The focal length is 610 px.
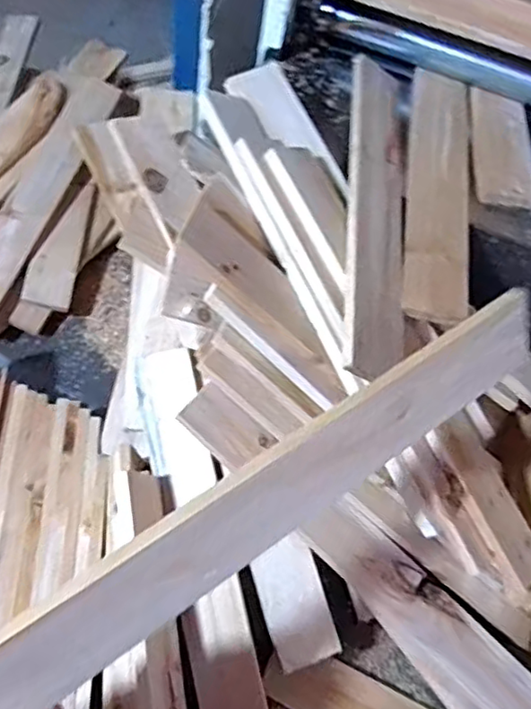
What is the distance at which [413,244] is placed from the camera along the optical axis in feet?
2.317

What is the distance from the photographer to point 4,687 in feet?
1.120

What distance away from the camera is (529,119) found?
2.853 feet

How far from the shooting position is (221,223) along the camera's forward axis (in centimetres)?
61.4

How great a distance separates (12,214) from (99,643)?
697 mm

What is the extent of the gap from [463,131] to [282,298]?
1.276 feet

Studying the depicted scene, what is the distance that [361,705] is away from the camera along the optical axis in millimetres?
669

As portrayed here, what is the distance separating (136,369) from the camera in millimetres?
682

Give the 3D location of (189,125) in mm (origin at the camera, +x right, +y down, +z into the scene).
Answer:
(-99, -294, 789)

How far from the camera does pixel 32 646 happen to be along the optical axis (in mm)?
349

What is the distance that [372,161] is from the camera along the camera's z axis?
734 millimetres

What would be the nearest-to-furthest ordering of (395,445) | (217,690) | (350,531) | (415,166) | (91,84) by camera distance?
(395,445)
(217,690)
(350,531)
(415,166)
(91,84)

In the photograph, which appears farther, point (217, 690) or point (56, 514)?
point (56, 514)

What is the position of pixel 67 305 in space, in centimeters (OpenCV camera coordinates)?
(-29.2, -7.2, 87.7)

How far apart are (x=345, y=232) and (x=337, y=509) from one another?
0.300 meters

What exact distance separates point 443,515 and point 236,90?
527 mm

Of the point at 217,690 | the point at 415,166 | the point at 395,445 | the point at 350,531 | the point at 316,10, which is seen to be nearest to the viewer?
the point at 395,445

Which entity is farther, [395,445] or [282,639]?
[282,639]

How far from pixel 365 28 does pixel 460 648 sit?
795 millimetres

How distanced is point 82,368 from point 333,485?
1.669 ft

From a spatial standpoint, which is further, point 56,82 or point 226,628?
point 56,82

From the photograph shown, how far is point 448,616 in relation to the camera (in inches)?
26.54

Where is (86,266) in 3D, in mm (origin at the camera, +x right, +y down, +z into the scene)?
(-281, -137, 938)
